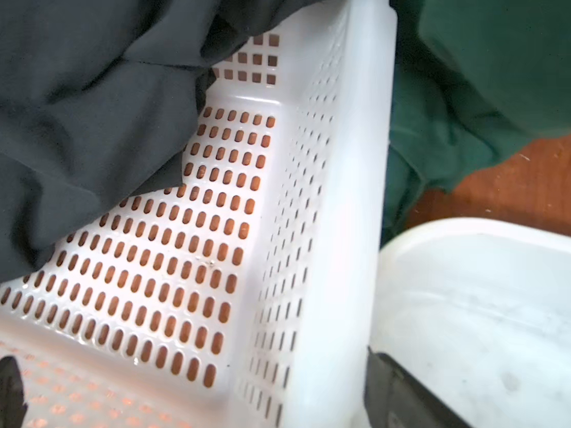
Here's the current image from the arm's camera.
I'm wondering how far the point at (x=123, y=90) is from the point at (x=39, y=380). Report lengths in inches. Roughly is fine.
Measured in 3D, the distance from the point at (x=39, y=380) to the point at (x=123, y=90) is 6 inches.
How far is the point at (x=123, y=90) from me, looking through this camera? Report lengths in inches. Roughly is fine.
The camera is separated from the point at (x=123, y=90) by 6 inches.
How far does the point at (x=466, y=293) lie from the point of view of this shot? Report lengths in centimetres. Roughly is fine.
Seen from the camera, the point at (x=466, y=293) lies at a depth of 20 centimetres.
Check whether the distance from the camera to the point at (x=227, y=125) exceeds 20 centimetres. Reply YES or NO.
YES
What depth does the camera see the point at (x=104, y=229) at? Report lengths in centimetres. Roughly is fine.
The camera is separated from the point at (x=104, y=229) by 22 centimetres.
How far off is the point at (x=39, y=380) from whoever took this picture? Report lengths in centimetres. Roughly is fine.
The point at (x=39, y=380) sits 16 centimetres from the camera.
